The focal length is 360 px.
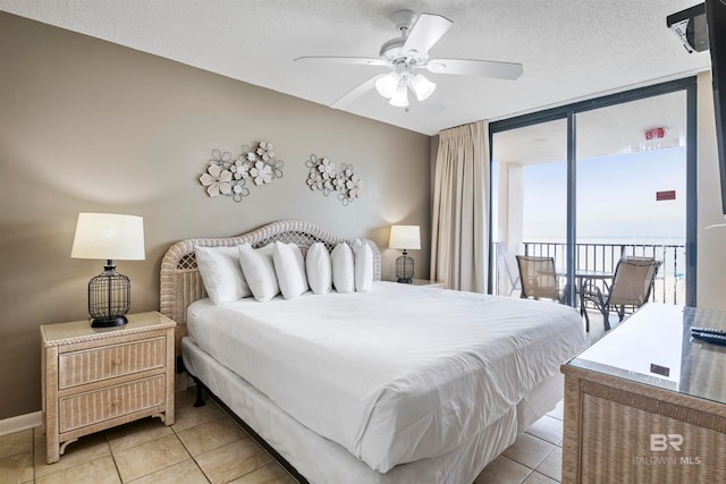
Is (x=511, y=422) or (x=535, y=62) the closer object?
(x=511, y=422)

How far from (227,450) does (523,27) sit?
318 cm

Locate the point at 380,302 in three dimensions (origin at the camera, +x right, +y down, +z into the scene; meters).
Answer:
(0.13, 0.46, 2.71)

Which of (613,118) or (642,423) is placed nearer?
(642,423)

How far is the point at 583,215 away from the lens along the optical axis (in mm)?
3855

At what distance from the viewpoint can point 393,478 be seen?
4.08ft

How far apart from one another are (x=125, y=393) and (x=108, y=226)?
1023mm

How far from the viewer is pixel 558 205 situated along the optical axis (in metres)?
4.01

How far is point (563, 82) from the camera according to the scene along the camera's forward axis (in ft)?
10.3

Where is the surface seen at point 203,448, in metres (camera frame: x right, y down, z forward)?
(-0.93, 1.20, 2.07)

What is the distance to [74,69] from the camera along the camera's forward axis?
245 centimetres

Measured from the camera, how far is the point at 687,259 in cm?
315

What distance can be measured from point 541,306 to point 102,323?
2.84 m

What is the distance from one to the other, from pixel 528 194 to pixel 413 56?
2.97 m

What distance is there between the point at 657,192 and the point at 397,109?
8.98 ft

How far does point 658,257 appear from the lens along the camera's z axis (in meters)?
3.84

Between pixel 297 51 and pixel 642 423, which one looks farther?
pixel 297 51

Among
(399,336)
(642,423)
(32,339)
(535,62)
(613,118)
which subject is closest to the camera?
(642,423)

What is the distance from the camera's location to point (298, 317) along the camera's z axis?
85.5 inches

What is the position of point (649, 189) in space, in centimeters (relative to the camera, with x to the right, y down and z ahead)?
(290, -53, 360)

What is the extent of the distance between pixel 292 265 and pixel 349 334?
1303 millimetres

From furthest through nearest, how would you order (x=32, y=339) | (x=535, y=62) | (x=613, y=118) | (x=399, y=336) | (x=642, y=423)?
(x=613, y=118) → (x=535, y=62) → (x=32, y=339) → (x=399, y=336) → (x=642, y=423)

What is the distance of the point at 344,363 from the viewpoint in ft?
4.74
